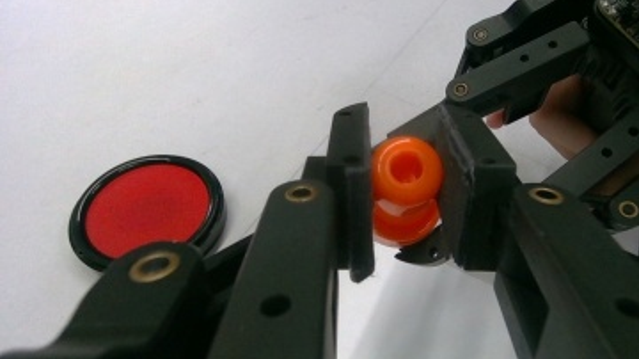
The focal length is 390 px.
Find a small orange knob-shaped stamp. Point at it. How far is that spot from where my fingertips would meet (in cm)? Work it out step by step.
Where the fingertips would meet: at (393, 157), depth ≈ 10.8 cm
Small orange knob-shaped stamp: at (405, 164), depth ≈ 10.9 cm
Forward = object depth - fingertip depth = 10.9 - 10.8 = 0.1 cm
Right of the fingertips ≈ 0.4 cm
Down from the fingertips ≈ 0.2 cm
Straight-line distance = √(forward² + right² + down²) = √(0.1² + 0.4² + 0.2²) = 0.5 cm
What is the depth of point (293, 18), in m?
0.32
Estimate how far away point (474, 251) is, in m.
0.09
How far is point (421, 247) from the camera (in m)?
0.12
